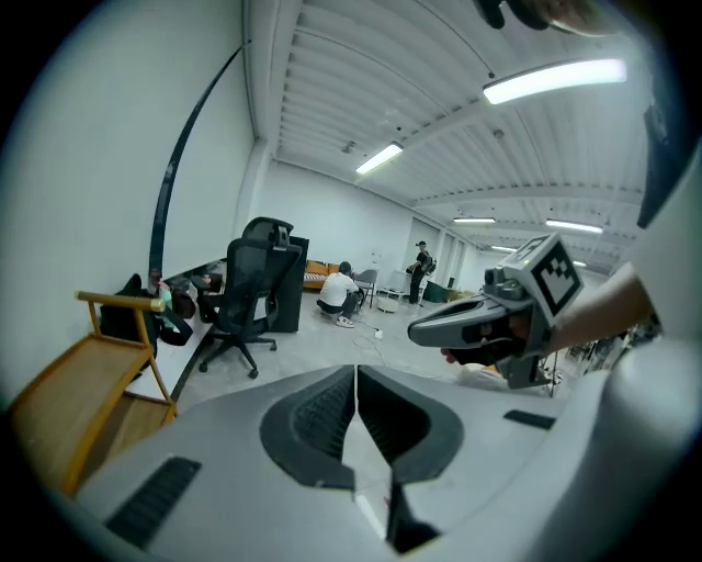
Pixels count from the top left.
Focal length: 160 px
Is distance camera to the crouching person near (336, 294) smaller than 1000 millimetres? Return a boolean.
false
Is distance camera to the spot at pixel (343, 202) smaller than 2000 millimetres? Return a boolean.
false
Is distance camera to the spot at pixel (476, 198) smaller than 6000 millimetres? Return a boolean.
true
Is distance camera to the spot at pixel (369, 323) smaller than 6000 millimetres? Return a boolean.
true
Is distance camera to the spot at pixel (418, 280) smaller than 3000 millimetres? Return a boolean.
false
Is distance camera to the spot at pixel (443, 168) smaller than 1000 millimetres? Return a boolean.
false
